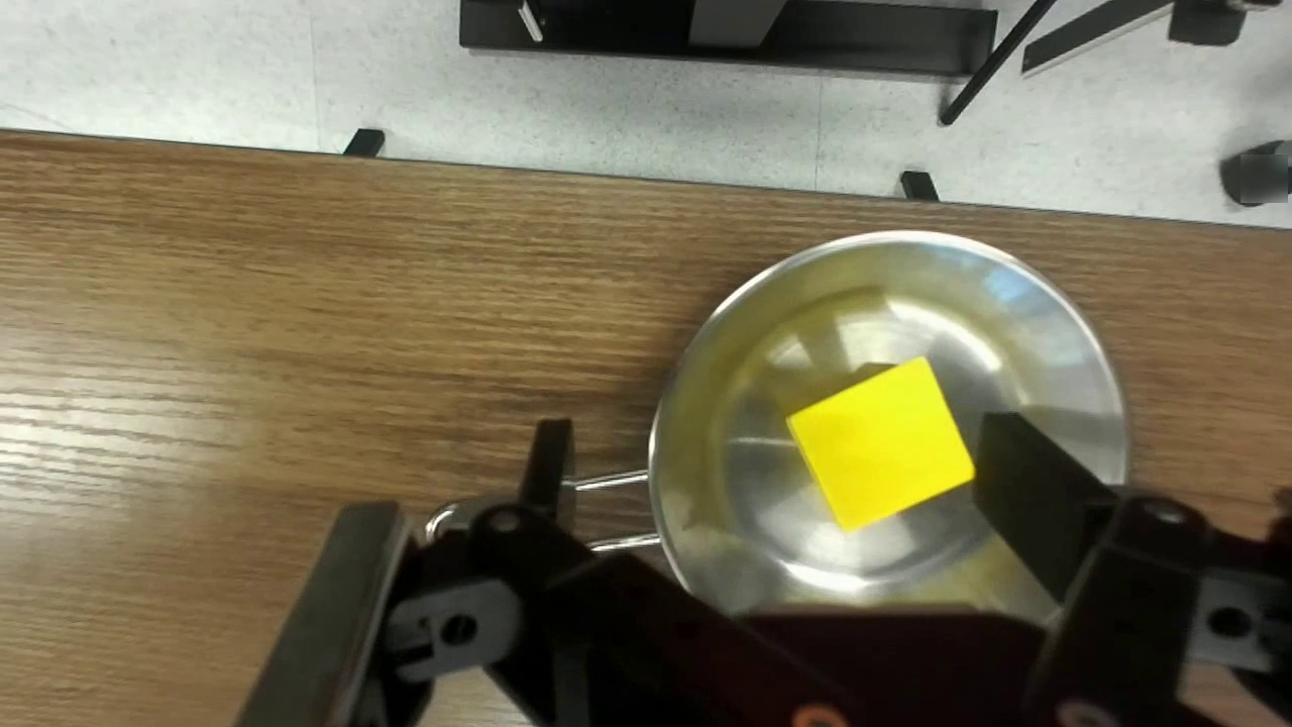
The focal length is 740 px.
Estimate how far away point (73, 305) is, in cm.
23.2
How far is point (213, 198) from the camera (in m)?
0.225
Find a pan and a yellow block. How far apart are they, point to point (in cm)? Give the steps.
Pan: at (1050, 338), depth ≈ 22.0 cm
Yellow block: at (880, 442), depth ≈ 21.1 cm
Difference in the image plane ≈ 6.1 cm
Depth difference = 22.0 - 21.1 = 0.9 cm
Distance = √(difference in the image plane² + depth difference²) = √(6.1² + 0.9²) = 6.2 cm
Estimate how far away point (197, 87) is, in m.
0.887
